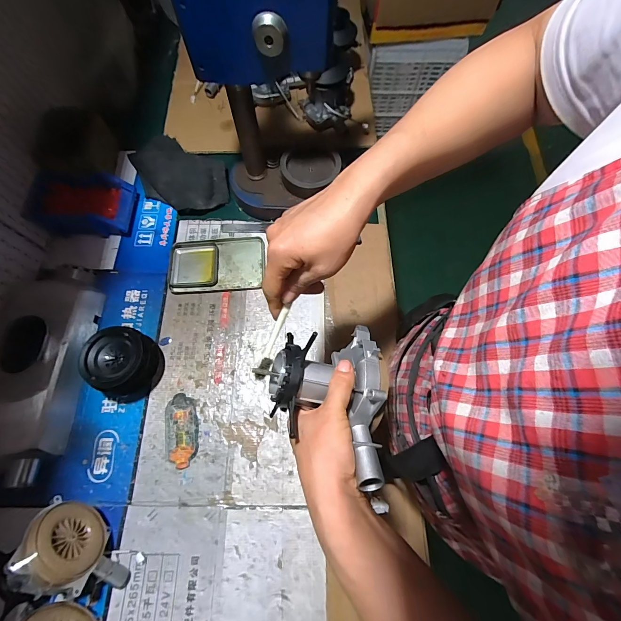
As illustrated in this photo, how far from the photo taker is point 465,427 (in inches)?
8.28

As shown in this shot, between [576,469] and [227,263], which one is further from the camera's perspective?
[227,263]

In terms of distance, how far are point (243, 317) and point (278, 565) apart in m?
0.416

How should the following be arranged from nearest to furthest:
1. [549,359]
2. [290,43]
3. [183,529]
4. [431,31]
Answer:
[549,359]
[290,43]
[183,529]
[431,31]

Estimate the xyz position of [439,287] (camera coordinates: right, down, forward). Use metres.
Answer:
(0.548, -0.099, 1.365)

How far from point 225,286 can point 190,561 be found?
46.6cm

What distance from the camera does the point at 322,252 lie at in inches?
10.91

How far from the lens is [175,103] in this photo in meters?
0.738

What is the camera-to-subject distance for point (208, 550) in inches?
19.91

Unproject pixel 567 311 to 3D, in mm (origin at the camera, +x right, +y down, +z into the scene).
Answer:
(135, 1, 169)

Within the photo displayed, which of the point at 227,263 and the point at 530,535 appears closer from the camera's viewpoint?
the point at 530,535

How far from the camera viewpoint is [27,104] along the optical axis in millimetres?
617

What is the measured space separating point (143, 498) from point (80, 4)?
924 millimetres

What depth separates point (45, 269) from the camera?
2.095ft

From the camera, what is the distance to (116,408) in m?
0.575

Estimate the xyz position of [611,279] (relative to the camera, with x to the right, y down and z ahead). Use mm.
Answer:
(142, -15, 152)

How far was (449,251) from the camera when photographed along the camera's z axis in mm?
1315

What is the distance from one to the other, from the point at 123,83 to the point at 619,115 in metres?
0.925

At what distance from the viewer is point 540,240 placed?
0.196 metres

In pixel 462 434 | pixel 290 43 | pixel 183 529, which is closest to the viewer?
pixel 462 434

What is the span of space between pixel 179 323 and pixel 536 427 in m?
0.593

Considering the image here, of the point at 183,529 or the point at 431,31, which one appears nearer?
the point at 183,529

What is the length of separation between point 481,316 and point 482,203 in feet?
3.899
